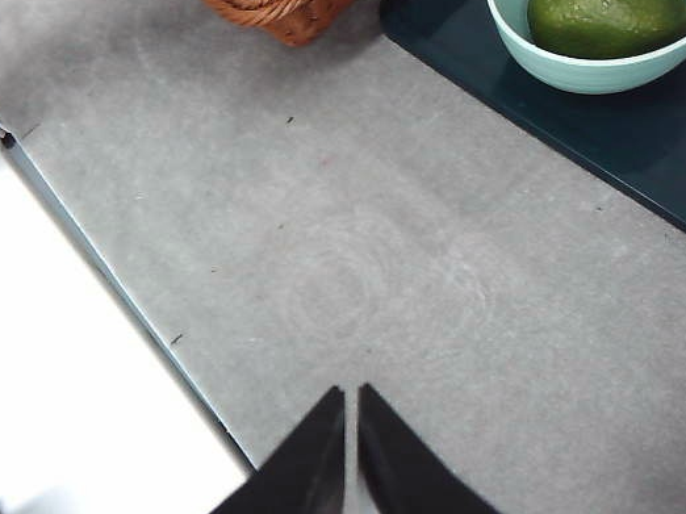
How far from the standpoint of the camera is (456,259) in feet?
1.07

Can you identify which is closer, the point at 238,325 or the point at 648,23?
the point at 648,23

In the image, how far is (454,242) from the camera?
329 mm

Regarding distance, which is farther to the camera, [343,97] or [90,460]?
[343,97]

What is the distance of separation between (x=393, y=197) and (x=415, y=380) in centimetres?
10.9

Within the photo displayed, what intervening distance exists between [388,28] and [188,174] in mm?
164

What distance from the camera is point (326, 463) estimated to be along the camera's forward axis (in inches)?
3.52

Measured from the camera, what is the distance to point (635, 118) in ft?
1.06

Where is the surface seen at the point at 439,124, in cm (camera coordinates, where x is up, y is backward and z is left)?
(8.1, -36.0, -5.9)

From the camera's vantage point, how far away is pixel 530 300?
307 mm

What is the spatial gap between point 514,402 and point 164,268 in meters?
0.22

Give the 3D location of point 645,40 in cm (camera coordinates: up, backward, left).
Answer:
(10.6, -29.1, -14.8)

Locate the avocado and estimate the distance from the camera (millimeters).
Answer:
(611, 8), 294 millimeters

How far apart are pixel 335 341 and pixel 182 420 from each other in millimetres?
97

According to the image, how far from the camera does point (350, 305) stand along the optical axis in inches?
13.03

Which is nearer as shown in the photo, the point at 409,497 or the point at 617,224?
the point at 409,497

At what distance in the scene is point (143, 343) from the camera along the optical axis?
14.02 inches

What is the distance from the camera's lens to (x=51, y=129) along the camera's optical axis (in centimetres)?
44.8
